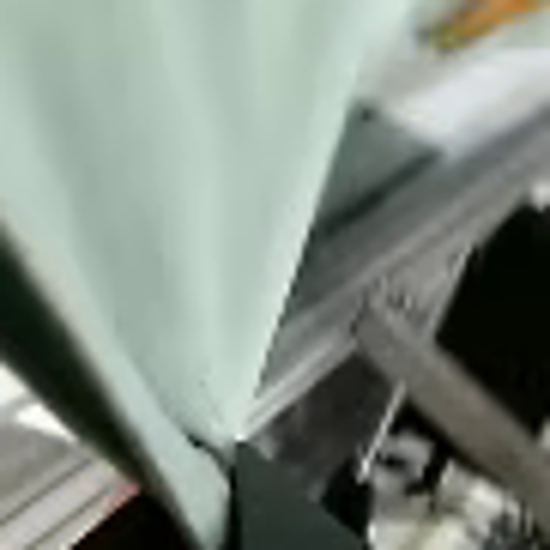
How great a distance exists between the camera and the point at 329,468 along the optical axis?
0.724 metres

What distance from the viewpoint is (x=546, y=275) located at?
0.739 meters

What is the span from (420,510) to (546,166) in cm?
20.4

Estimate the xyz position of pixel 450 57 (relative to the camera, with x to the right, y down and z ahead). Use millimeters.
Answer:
(74, -92, 618)

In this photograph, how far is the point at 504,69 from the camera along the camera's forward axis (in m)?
0.699

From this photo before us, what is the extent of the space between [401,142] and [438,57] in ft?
0.142

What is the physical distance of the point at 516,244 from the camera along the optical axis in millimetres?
747

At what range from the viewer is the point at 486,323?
0.743 metres

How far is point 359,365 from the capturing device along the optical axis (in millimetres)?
678

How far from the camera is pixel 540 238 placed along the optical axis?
75.0 cm

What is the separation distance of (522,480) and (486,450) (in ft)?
0.062

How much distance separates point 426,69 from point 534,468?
169 mm

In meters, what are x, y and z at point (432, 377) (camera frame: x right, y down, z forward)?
(0.062, 0.041, 0.581)

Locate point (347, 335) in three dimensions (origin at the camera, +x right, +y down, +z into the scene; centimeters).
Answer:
(3.0, 2.5, 60.2)

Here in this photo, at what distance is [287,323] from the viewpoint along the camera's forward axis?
57.8 centimetres

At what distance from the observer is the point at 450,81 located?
63.4 centimetres
